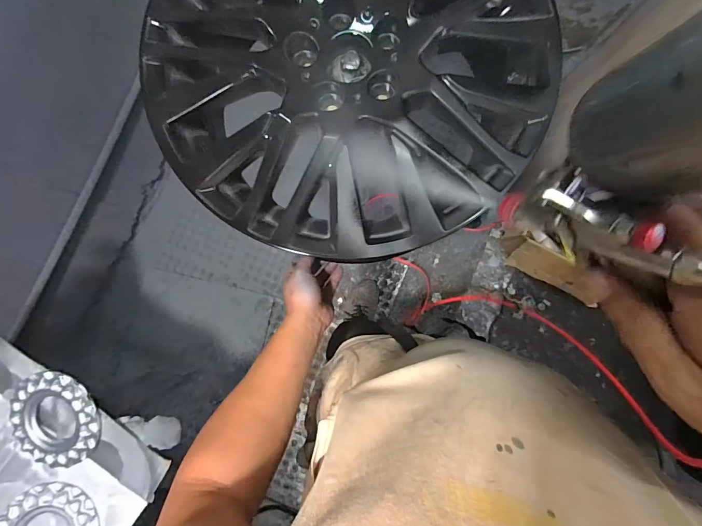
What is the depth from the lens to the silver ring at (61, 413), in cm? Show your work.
Opposite edges: (55, 371), (55, 468)
Actual span across the line of sight ~ 16.8 cm
Apparent span = 468 - 371 = 97 px
Focal length ~ 370 px
Distance = focal length * actual span / apparent span = 370 * 16.8 / 97 = 64.1 cm
